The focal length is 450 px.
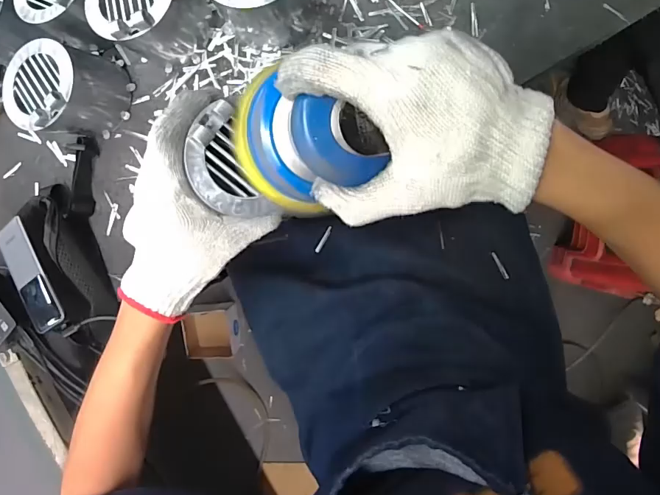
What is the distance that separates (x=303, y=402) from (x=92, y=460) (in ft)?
0.937

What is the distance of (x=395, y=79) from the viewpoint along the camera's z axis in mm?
221

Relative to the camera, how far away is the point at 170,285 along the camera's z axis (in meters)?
0.342

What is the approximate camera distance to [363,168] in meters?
0.254

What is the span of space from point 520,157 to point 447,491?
0.225 meters

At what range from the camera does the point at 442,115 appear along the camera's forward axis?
0.746 feet

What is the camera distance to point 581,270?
106.5 cm

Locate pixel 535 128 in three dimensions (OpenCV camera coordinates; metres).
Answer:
(0.120, -0.063, 0.233)

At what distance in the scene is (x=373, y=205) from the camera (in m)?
0.260

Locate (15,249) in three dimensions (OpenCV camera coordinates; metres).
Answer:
(-0.340, 0.009, 0.409)

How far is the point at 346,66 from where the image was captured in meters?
0.219

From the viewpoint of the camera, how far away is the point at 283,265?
0.591 meters

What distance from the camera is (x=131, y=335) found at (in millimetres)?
341

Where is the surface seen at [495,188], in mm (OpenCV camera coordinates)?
(97, -31, 248)

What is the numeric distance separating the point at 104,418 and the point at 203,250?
0.558ft

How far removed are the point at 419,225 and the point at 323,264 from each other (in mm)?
129
